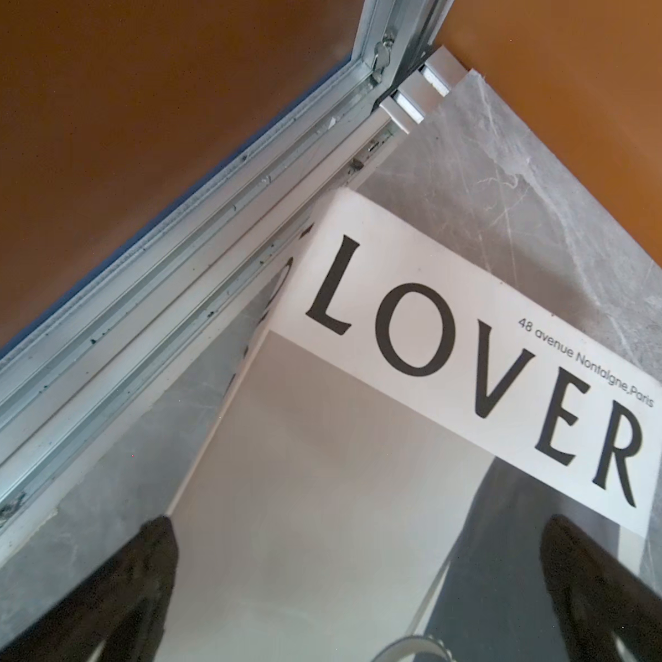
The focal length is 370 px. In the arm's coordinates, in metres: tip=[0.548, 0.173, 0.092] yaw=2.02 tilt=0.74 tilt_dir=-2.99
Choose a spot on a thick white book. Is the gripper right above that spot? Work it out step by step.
Thick white book: pixel (427, 418)
Spot straight below the gripper: (331, 512)
Offset right in the image ≈ 0.035 m
Offset up in the image ≈ 0.029 m
Image right, in the arm's axes = (cos(yaw), sin(yaw)) = (cos(2.02), sin(2.02)) = (-0.434, 0.901)
Image up, in the arm's axes = (-sin(yaw), cos(yaw)) = (-0.901, -0.434)
Move = offset right · image right + offset up · image up = 0.035 · (-0.434, 0.901) + 0.029 · (-0.901, -0.434) = (-0.041, 0.019) m
New position = tip + move = (0.548, 0.173) + (-0.041, 0.019) = (0.507, 0.192) m
Distance to move = √((-0.041)² + 0.019²) = 0.045 m
Lined up (within 0.02 m)? 0.045 ≥ 0.02, so no
